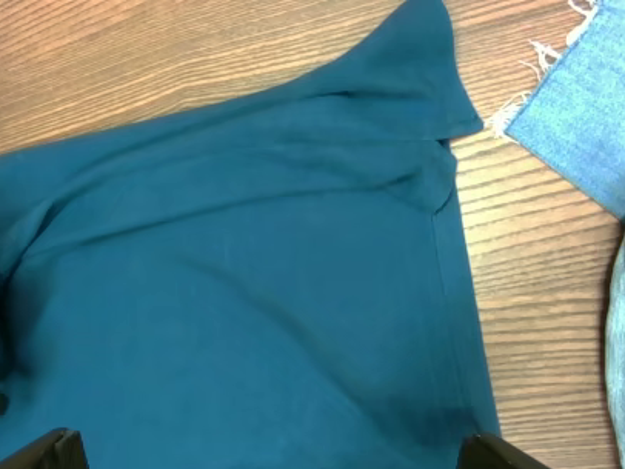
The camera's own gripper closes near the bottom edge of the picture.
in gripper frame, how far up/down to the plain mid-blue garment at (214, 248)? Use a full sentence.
For the arm to point straight at the plain mid-blue garment at (214, 248), its up/down shift in the gripper frame is 8.7 centimetres down.
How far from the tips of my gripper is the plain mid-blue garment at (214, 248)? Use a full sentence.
The straight-line distance between the gripper tips and the plain mid-blue garment at (214, 248) is 34.3 centimetres.
